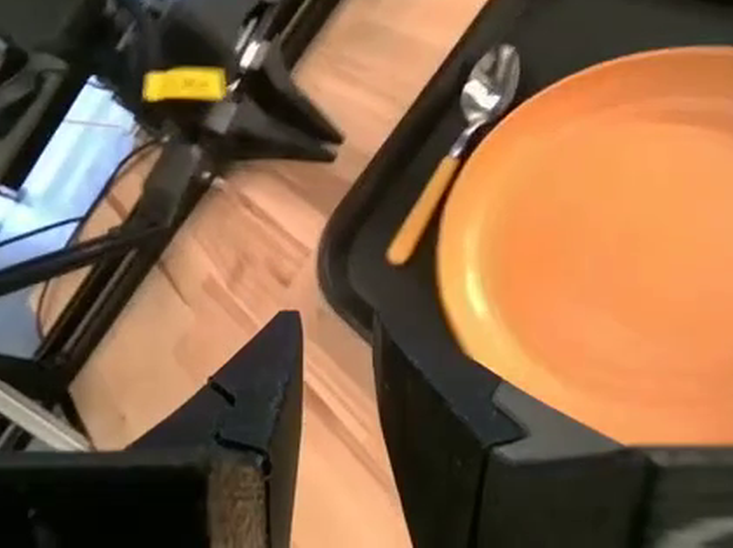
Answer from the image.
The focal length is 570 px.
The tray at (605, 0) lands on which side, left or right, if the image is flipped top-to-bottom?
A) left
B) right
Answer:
B) right
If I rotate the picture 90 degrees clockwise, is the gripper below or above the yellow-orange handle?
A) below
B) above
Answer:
B) above
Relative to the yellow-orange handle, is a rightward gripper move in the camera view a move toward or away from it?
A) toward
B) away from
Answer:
A) toward
